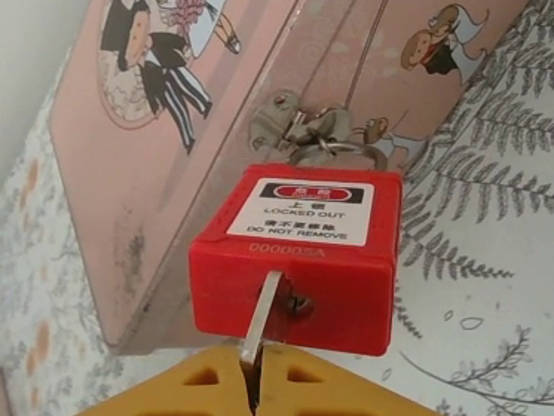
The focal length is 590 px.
1. Tell me by how much the pink box seen at <266, 6> is farther from the camera than the silvery key seen at <260, 320>.
[A] 7.7cm
[B] 5.0cm
[A]
2. Is the camera more than 10cm away from the spot at <346, 137>?
[A] Yes
[B] No
[A]
3. Range to the small red padlock seen at <296, 250>?
[A] 48.9cm
[B] 10.5cm
[C] 29.3cm
[D] 17.6cm
[B]
4. The spot at <134, 410> or the spot at <379, 128>: which one is nearer the camera?
[A] the spot at <379, 128>
[B] the spot at <134, 410>
[B]
5. Find the depth of the spot at <539, 98>.
[A] 27.3cm
[B] 19.3cm
[B]
6. Between the pink box seen at <266, 6> and the spot at <140, 317>, what's the distance?
[A] 5.7cm
[B] 8.3cm
[C] 12.1cm
[C]
